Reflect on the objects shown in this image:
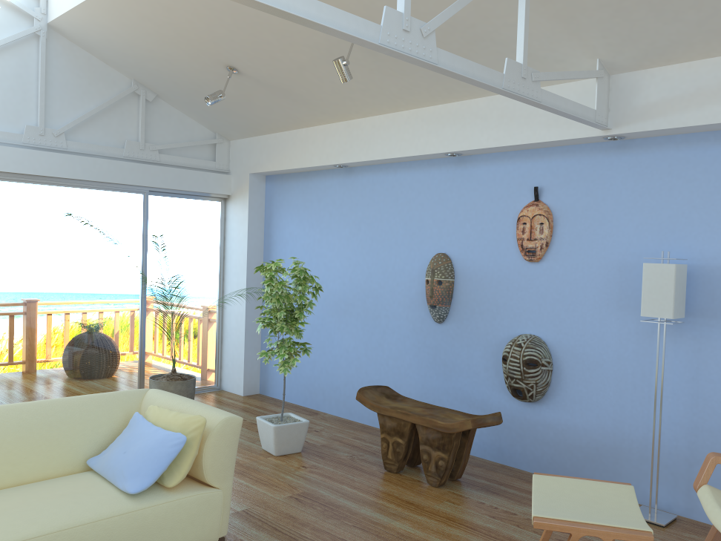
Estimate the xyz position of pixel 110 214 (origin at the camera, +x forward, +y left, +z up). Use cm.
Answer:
(586, 223, 50)

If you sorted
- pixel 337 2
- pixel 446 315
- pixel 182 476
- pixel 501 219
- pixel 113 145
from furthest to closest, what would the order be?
1. pixel 113 145
2. pixel 446 315
3. pixel 501 219
4. pixel 337 2
5. pixel 182 476

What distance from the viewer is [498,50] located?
399 centimetres

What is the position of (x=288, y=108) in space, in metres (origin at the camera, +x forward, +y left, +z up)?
(5.59, 0.61, 1.37)

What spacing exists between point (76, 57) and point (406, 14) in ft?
13.4

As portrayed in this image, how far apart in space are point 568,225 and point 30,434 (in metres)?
3.33

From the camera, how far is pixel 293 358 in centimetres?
475

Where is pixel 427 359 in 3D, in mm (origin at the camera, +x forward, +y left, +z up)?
(5118, -522, -693)

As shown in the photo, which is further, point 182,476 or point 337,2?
point 337,2

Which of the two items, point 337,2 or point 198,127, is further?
point 198,127

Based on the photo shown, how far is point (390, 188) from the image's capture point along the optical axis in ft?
17.7

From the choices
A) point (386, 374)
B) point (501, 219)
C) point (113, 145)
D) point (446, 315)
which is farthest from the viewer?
point (113, 145)

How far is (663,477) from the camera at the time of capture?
387cm

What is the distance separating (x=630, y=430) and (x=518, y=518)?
921 mm

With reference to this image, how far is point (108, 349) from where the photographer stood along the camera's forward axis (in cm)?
589

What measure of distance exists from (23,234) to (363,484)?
343 centimetres

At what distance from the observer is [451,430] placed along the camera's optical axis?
3.99 metres

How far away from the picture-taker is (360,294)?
222 inches

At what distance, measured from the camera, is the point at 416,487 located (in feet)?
13.5

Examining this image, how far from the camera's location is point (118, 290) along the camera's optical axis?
5938 millimetres

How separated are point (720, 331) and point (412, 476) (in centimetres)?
205

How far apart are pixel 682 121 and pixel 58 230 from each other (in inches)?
187

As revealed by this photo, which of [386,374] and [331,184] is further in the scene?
[331,184]
